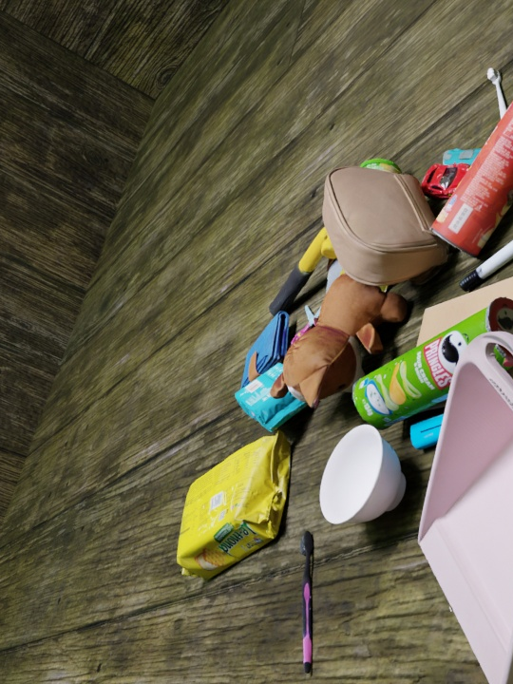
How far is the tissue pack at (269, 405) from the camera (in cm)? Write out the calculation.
Edges: (235, 399), (283, 364)
Real size parallel to the image plane ≈ 8.9 cm
Size in the image = √((283 − 235)² + (399 − 364)²) = 59 px
Focal length ≈ 870 px
Depth = focal length × real size ÷ size in the image = 870 × 8.9 ÷ 59 = 131.2 cm
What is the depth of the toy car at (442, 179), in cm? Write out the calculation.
Edges: (423, 193), (468, 164)
Real size parallel to the image plane ≈ 7.2 cm
Size in the image = √((468 − 423)² + (193 − 164)²) = 54 px
Depth = focal length × real size ÷ size in the image = 870 × 7.2 ÷ 54 = 116.0 cm
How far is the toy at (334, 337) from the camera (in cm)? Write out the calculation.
Edges: (378, 288), (302, 400)
Real size parallel to the image plane ≈ 18.2 cm
Size in the image = √((378 − 302)² + (400 − 288)²) = 135 px
Depth = focal length × real size ÷ size in the image = 870 × 18.2 ÷ 135 = 117.3 cm
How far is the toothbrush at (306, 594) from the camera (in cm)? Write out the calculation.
Edges: (306, 530), (306, 674)
Real size parallel to the image plane ≈ 17.6 cm
Size in the image = 674 − 530 = 144 px
Depth = focal length × real size ÷ size in the image = 870 × 17.6 ÷ 144 = 106.3 cm
